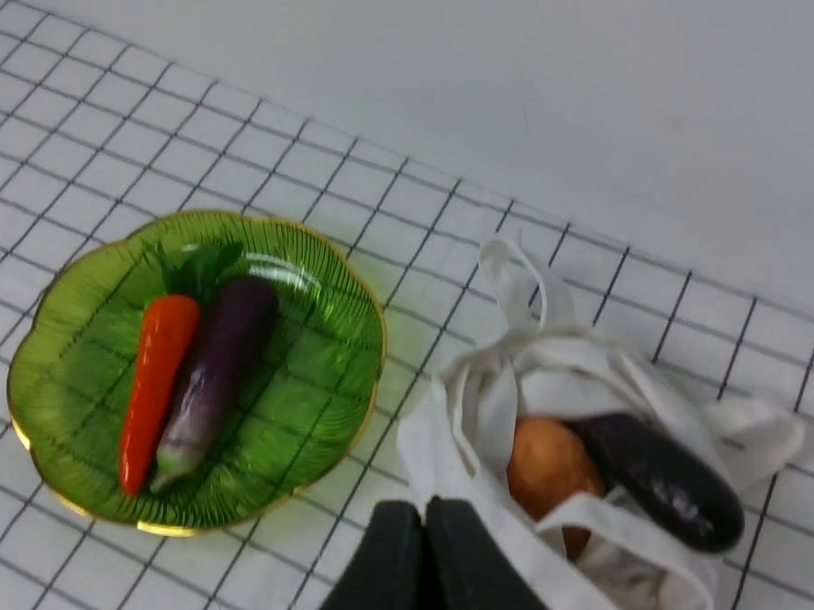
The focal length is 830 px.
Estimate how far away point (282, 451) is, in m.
0.53
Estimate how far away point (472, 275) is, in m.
0.62
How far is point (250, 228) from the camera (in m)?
0.59
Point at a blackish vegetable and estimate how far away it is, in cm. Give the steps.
Position in the image: (688, 498)
Edge pixels: (588, 419), (738, 539)
Span in the image = sqrt((738 - 588)**2 + (539 - 419)**2) = 192 px
Physical span ~ 10.0 cm
Depth = focal length * physical span / span in the image = 830 * 10.0 / 192 = 43.2 cm
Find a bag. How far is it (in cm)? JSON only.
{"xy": [630, 597], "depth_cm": 44.3}
